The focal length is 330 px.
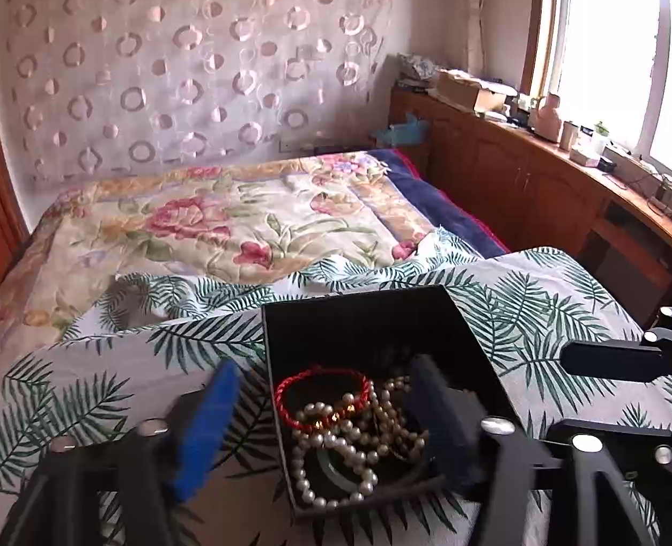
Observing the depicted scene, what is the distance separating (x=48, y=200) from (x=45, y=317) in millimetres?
1540

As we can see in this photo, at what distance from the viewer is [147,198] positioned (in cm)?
99.4

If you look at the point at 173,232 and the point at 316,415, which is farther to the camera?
the point at 173,232

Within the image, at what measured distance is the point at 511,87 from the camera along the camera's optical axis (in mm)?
1530

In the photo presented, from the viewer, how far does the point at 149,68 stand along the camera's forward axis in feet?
4.250

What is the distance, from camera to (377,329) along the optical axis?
228 millimetres

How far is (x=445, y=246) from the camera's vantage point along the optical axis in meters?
0.869

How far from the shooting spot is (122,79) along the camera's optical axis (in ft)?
4.129

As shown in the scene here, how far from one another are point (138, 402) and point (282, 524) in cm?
13.2

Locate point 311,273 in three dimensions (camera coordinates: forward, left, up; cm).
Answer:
(66.8, 4.9, -0.1)

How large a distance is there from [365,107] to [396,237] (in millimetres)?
1419

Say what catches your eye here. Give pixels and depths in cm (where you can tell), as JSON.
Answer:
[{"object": "black box", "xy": [368, 326], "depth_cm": 22.5}, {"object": "red cord bracelet", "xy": [320, 396]}, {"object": "pearl strand", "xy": [336, 455]}]

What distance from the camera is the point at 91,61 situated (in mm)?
1105

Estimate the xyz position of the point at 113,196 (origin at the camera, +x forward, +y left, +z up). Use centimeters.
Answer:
(95.5, 78.4, 27.6)

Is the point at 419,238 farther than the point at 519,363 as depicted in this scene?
Yes

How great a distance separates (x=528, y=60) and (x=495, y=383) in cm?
201.2

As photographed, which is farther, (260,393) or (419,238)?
(419,238)

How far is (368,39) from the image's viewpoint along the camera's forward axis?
1649 mm
